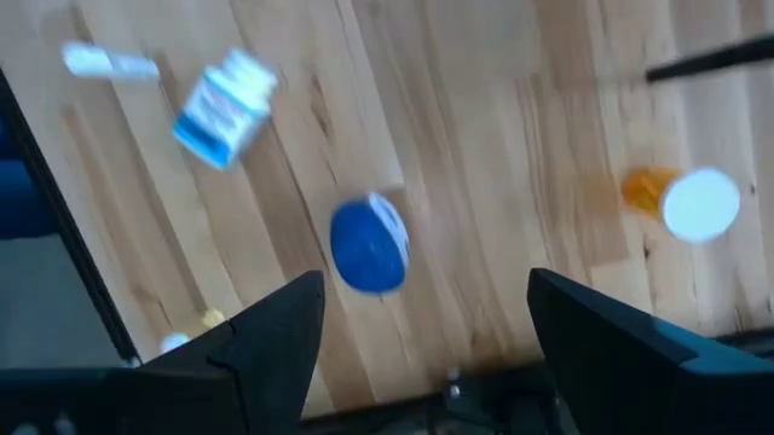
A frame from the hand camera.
Prompt: Which direction in the image, down or up, should the blue-labelled white bottle at (224, 105) be moved toward the orange bottle at (681, 198)?
Response: down

Prompt: Ignoring left and right, is the blue-labelled white bottle at (224, 105) up or down from the squat blue bottle at (370, 245) in the picture?
Response: up

Prompt: In image terms, is the needed movement of the blue-labelled white bottle at (224, 105) to the left or to the right to align it with the gripper?
Response: right

Prompt: Going sideways, which direction moves the gripper toward the squat blue bottle at (370, 245): right or left?
Response: left

Prompt: Taking the orange bottle at (681, 198) as reference, does the blue-labelled white bottle at (224, 105) lie to the right or left of it in the picture?
Response: left

Prompt: Would the fingertips overshoot the blue-labelled white bottle at (224, 105) if the gripper advanced 500 mm? Write 1 for yes and 0 for no.
Response: 1

